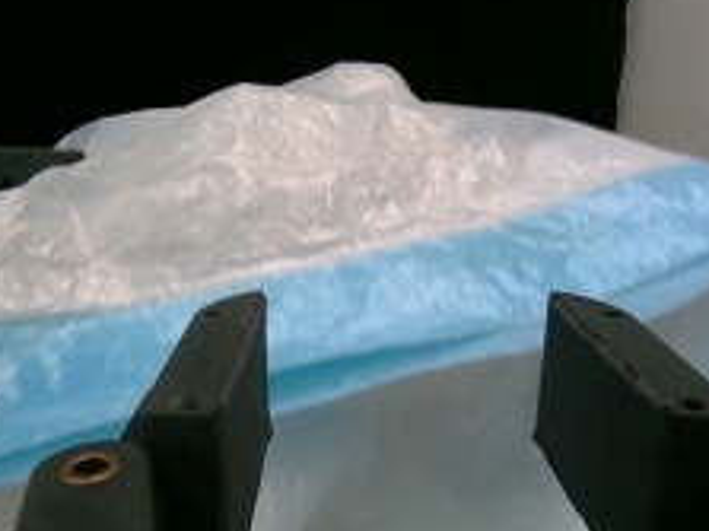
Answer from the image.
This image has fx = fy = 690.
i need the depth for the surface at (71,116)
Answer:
Close to 116.8 centimetres.
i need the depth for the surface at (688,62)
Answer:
Close to 170.9 centimetres.
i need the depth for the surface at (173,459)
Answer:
Close to 7.1 centimetres.
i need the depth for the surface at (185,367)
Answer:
Close to 8.1 centimetres.
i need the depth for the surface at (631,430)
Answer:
Close to 7.7 centimetres.
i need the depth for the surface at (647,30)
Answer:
Close to 175.2 centimetres.
